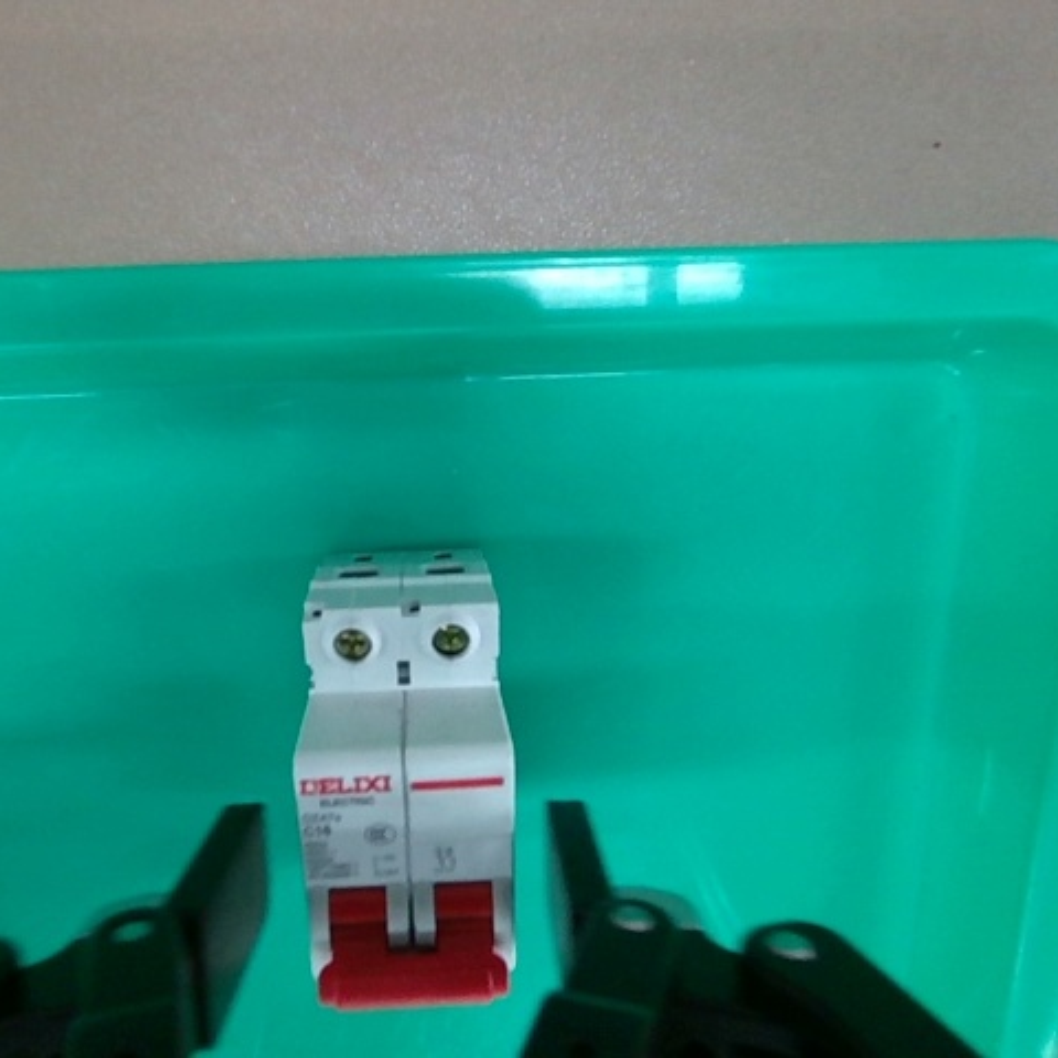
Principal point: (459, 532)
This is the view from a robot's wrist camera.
> Estimate the camera-relative 3D coordinates of the circuit breaker. Units: cm. Axes: x right, y down, z forward.
[-1.0, 3.9, 14.2]
